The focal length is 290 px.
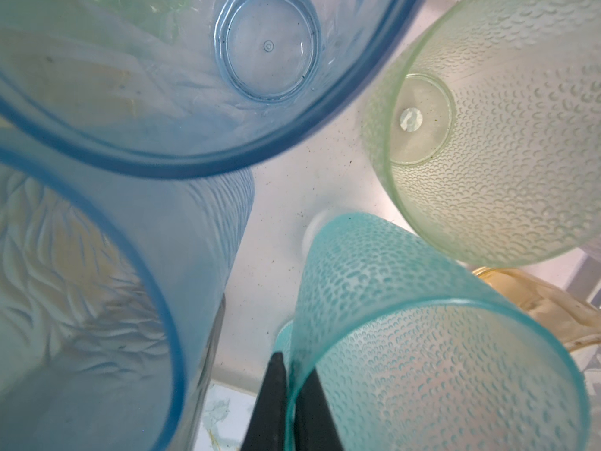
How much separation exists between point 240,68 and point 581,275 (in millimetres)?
257

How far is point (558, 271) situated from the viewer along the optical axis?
0.681ft

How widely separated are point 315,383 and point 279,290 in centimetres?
13.3

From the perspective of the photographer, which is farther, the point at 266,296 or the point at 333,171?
the point at 266,296

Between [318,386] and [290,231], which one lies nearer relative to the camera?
[318,386]

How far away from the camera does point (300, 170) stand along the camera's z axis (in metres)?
0.185

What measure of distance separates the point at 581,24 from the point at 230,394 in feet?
0.917

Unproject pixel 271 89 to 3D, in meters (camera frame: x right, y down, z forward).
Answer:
(-0.018, -0.077, 0.169)

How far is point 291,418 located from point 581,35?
0.122 metres

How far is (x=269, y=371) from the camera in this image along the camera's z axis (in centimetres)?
8.6

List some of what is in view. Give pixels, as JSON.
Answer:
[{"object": "blue tumbler", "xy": [14, 319]}, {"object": "teal tumbler", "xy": [418, 365]}]

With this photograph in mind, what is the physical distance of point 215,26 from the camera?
0.159 m

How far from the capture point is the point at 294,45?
0.532 ft

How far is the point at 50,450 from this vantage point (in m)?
0.073

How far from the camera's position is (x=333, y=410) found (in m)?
0.115

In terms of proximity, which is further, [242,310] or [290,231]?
[242,310]

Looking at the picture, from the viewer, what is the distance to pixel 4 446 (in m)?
0.072

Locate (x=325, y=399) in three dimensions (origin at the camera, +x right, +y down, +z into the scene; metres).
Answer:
(0.006, 0.041, 0.077)
